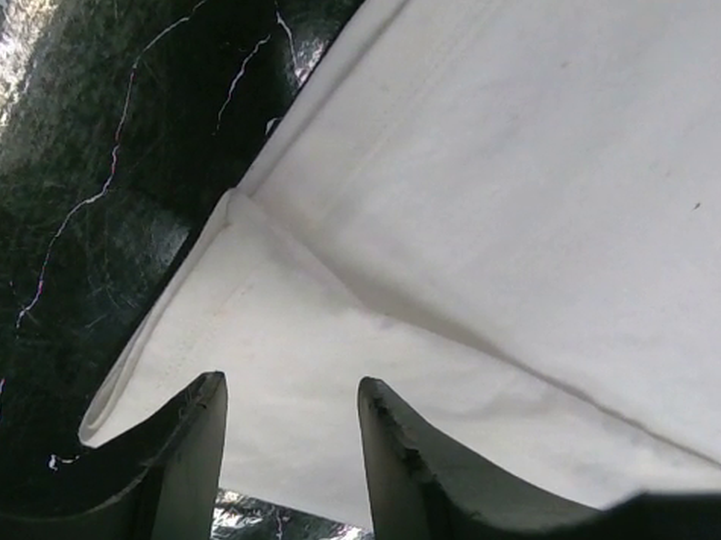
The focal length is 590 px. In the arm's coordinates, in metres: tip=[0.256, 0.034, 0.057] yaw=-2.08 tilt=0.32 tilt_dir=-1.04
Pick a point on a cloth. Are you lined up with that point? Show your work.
Cloth: pixel (518, 223)
Where the gripper would land: (271, 297)
Error right in the picture ≈ 0.080 m
Error up in the picture ≈ 0.019 m
Picture right, in the arm's axes = (cos(yaw), sin(yaw)) = (cos(-2.08), sin(-2.08)) = (-0.487, -0.873)
Picture up, in the arm's axes = (-sin(yaw), cos(yaw)) = (0.873, -0.487)
Move = error right × picture right + error up × picture up = 0.080 × (-0.487, -0.873) + 0.019 × (0.873, -0.487) = (-0.022, -0.079) m
Goal = tip + move = (0.256, 0.034) + (-0.022, -0.079) = (0.234, -0.045) m
Distance to move = √((-0.022)² + (-0.079)²) = 0.082 m
Lined up (within 0.02 m)? 0.082 ≥ 0.02, so no
